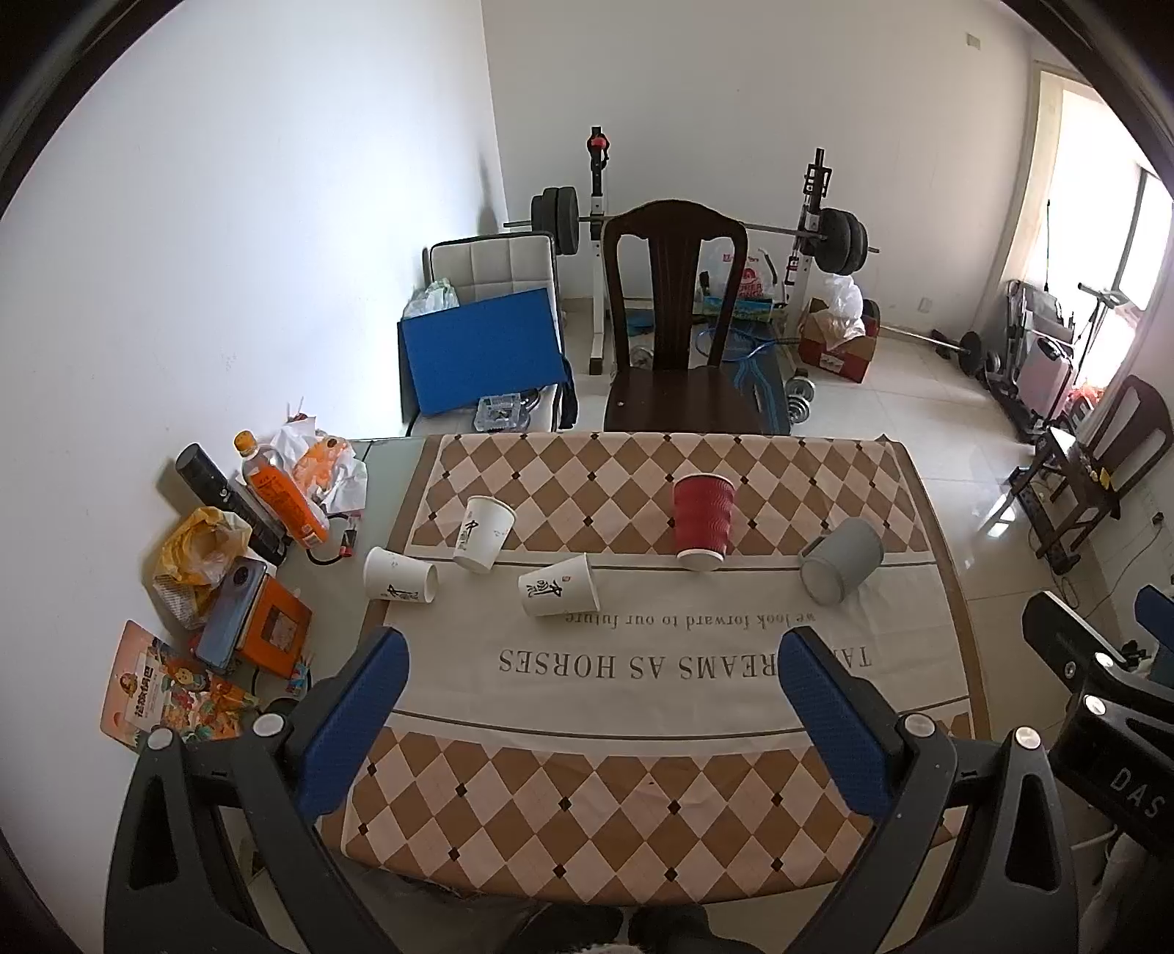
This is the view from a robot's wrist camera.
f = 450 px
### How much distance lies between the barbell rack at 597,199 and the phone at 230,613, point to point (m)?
1.969 metres.

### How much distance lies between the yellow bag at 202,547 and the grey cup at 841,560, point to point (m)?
0.865 metres.

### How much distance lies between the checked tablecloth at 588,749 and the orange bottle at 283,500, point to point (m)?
0.537 metres.

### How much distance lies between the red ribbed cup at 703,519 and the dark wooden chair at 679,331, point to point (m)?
0.922 metres.

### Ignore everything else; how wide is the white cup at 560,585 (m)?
0.062 metres.

